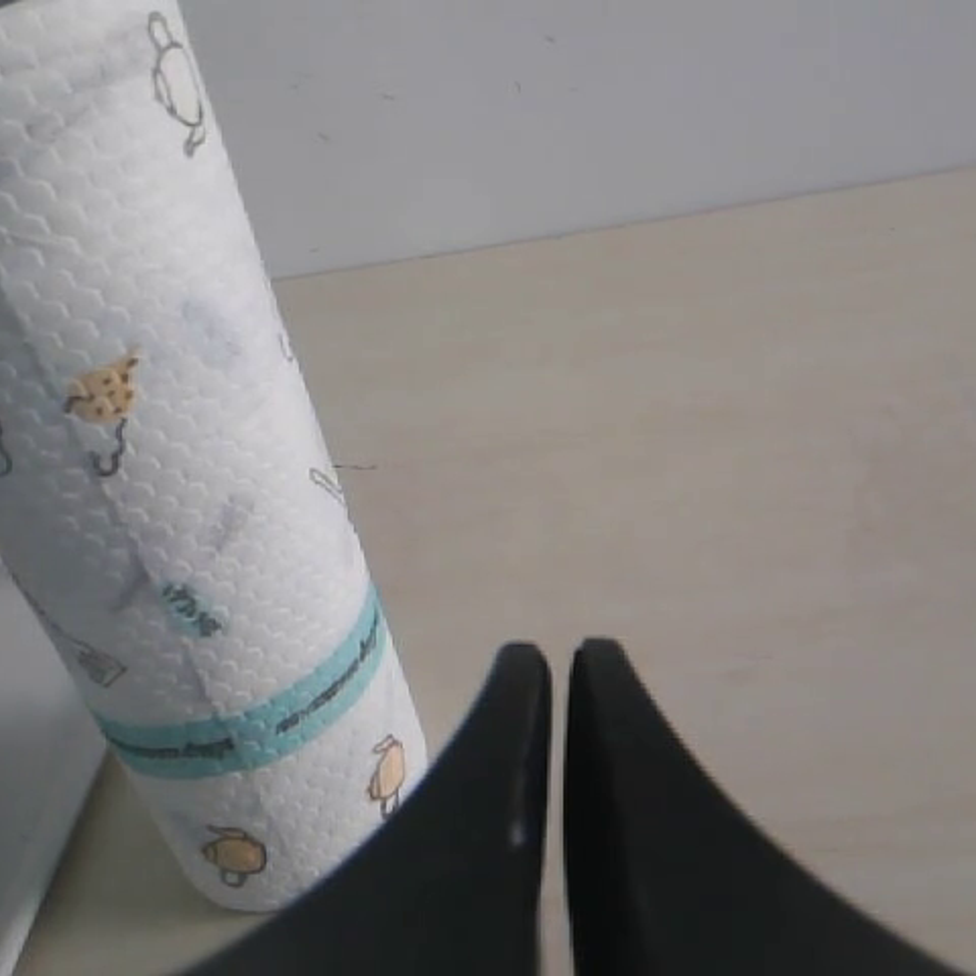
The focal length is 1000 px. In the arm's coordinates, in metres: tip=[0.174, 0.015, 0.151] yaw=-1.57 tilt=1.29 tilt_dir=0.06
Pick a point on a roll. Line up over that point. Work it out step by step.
Roll: pixel (145, 491)
Where the gripper would land: below the picture
Error right in the picture ≈ -0.098 m
Error up in the picture ≈ 0.094 m
Picture right, in the arm's axes = (cos(yaw), sin(yaw)) = (cos(-1.57), sin(-1.57)) = (0.001, -1.000)
Picture up, in the arm's axes = (-sin(yaw), cos(yaw)) = (1.000, 0.001)
Move = error right × picture right + error up × picture up = -0.098 × (0.001, -1.000) + 0.094 × (1.000, 0.001) = (0.094, 0.098) m
New position = tip + move = (0.174, 0.015) + (0.094, 0.098) = (0.268, 0.113) m
Length of the move = √(0.094² + 0.098²) = 0.136 m
Lined up to begin with (within 0.02 m)? 0.136 ≥ 0.02, so no
